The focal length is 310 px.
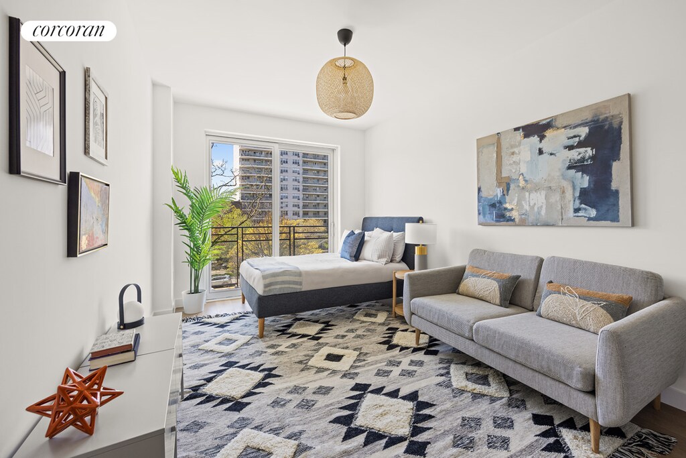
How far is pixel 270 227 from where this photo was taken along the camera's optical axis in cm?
494

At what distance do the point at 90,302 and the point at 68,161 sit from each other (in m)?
0.69

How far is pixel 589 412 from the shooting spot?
1.54 meters

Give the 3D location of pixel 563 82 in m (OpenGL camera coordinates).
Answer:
(1.77, 1.18, -2.53)

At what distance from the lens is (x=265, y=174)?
4922 mm

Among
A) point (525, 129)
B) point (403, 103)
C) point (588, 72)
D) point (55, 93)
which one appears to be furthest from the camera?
point (403, 103)

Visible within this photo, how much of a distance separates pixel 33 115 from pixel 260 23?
1.95 metres

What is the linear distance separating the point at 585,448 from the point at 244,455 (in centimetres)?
169

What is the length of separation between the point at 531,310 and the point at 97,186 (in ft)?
9.97

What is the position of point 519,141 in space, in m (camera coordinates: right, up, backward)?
(1.60, 0.79, -2.85)

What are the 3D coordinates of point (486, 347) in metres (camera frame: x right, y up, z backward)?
(0.97, -0.80, -2.14)

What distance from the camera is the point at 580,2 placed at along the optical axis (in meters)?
2.22

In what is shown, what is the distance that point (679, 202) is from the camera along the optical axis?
6.34 ft

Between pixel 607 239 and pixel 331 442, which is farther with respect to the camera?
pixel 607 239

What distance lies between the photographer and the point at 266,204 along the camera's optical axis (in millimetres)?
4918

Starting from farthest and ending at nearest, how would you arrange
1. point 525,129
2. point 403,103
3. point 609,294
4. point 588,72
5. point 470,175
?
point 403,103 > point 470,175 > point 525,129 > point 588,72 > point 609,294

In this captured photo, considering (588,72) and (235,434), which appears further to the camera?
(588,72)

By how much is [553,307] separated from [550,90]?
1.78 metres

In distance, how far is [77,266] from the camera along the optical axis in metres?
1.39

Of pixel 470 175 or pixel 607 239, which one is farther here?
pixel 470 175

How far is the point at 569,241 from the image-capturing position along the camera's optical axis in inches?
98.8

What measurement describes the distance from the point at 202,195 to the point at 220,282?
1434 mm

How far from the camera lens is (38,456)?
861 millimetres
